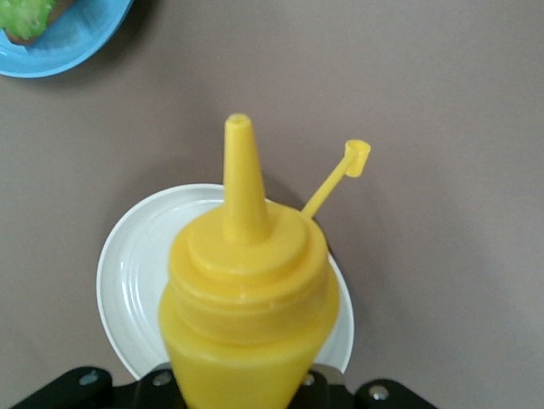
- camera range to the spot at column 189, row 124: 0.31 m.
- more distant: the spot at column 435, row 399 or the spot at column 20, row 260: The spot at column 20, row 260.
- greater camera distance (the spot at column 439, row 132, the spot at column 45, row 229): The spot at column 45, row 229.
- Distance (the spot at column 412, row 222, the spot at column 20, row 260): 0.33 m.
